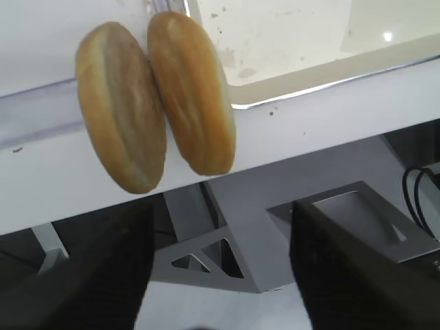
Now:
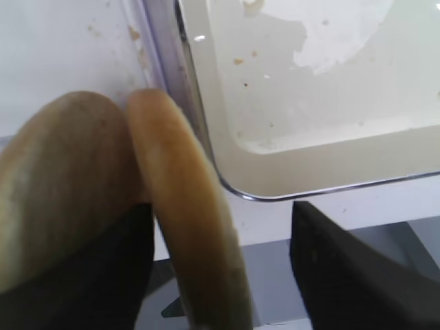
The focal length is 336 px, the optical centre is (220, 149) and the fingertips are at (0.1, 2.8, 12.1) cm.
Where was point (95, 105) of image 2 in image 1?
[124, 33]
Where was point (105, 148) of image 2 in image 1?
[135, 61]
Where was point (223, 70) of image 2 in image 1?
[205, 22]
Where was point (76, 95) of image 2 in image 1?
[113, 24]
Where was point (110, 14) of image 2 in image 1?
out of view
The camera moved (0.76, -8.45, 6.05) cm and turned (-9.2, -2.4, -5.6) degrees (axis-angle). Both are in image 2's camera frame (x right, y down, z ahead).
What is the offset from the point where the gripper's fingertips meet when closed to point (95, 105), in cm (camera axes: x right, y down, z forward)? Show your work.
Same point in image 1: (124, 33)
Lens distortion: small
Without the rotation = (124, 33) rotated by (9.2, 2.4, 5.6) degrees = (148, -39)
Shift in y = -39 − 105 = -144 px
Pixels from centre = -39 − 149 = -188 px
Depth = (focal length × move down − pixels from centre × move ahead) / shift = (336 × (-8.45) − (-188) × 6.05) / (-144) = (-2839.2 − (-1137.4)) / (-144) = -1701.8 / (-144) = 11.8 cm
Right of the camera = (x − centre x) × depth / focal length = (95 − 220) × 11.8 / 336 = -4.4 cm
Down from the camera = (y − centre y) × depth / focal length = (105 − 149) × 11.8 / 336 = -1.5 cm
From the fingertips = (right, down, depth) − fingertips = (-4.4, -1.5, 11.8) − (0.1, 2.8, 12.1) = (-4.5, -4.3, -0.3) cm
Would the fingertips close on that exact spot? no
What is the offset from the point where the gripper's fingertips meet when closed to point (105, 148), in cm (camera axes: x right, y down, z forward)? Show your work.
Same point in image 1: (135, 61)
Lens distortion: small
Without the rotation = (135, 61) rotated by (9.2, 2.4, 5.6) degrees = (157, -6)
Shift in y = -6 − 148 = -154 px
Pixels from centre = -6 − 149 = -155 px
Depth = (focal length × move down − pixels from centre × move ahead) / shift = (336 × (-8.45) − (-155) × 6.05) / (-154) = (-2839.2 − (-937.75)) / (-154) = -1901.45 / (-154) = 12.3 cm
Right of the camera = (x − centre x) × depth / focal length = (105 − 220) × 12.3 / 336 = -4.2 cm
Down from the camera = (y − centre y) × depth / focal length = (148 − 149) × 12.3 / 336 = 0.0 cm
From the fingertips = (right, down, depth) − fingertips = (-4.2, 0.0, 12.3) − (0.1, 2.8, 12.1) = (-4.3, -2.8, 0.2) cm
Would the fingertips close on that exact spot? no
